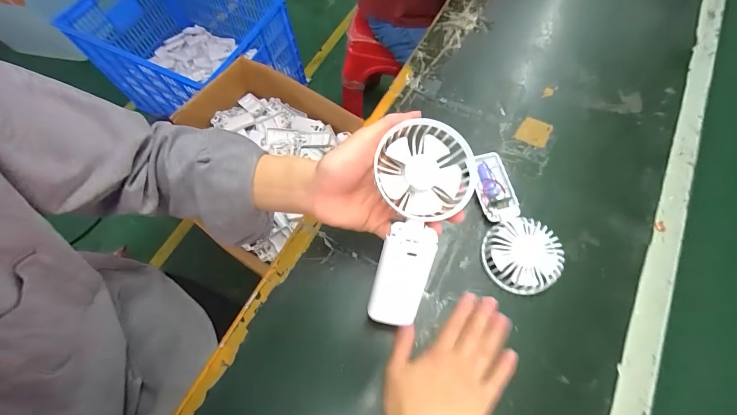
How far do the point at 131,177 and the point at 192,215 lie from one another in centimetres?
7.0

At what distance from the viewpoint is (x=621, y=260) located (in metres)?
0.388

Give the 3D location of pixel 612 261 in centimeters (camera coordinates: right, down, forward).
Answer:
(29.6, 6.5, 38.8)

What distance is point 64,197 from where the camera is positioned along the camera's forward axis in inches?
11.39

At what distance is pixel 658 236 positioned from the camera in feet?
1.317

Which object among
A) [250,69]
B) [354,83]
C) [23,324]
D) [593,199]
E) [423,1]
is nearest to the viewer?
[23,324]

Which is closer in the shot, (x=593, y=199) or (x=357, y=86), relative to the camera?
(x=593, y=199)

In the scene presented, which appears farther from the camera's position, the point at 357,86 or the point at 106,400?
the point at 357,86

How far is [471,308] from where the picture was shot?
1.194ft

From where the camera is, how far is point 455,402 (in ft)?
1.034

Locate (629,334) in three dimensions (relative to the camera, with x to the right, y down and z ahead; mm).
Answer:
(290, 141, 356)

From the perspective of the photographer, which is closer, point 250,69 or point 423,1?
point 423,1

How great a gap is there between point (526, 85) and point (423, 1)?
1.110 feet

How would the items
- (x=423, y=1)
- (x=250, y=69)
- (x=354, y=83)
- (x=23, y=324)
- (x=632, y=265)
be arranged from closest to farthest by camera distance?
(x=23, y=324)
(x=632, y=265)
(x=423, y=1)
(x=250, y=69)
(x=354, y=83)

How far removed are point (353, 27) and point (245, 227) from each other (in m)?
0.735

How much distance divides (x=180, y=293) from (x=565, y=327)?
0.530 metres

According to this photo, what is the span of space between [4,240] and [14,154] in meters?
0.068

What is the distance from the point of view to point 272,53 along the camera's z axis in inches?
45.10

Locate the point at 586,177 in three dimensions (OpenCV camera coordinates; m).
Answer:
(0.298, -0.042, 0.438)

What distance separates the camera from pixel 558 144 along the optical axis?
457mm

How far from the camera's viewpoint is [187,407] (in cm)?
35.1

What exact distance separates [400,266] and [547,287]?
209 millimetres

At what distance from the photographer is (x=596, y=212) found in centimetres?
41.5
